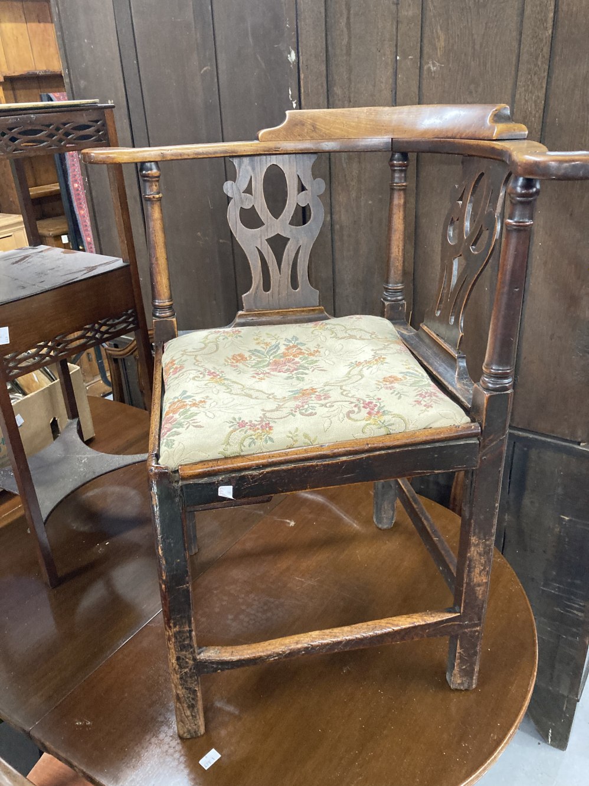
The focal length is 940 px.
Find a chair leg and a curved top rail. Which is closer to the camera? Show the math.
Chair leg: pixel (176, 602), depth ≈ 137.4 cm
Curved top rail: pixel (399, 123), depth ≈ 163.0 cm
Compare the depths: 137.4 < 163.0
Closer: chair leg
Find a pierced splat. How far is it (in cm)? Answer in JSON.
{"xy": [467, 244], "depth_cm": 145.2}
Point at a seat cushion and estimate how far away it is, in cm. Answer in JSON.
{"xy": [292, 389], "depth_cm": 146.2}
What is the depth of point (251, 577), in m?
1.82
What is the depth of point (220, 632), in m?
1.68
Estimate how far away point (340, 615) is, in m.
1.71
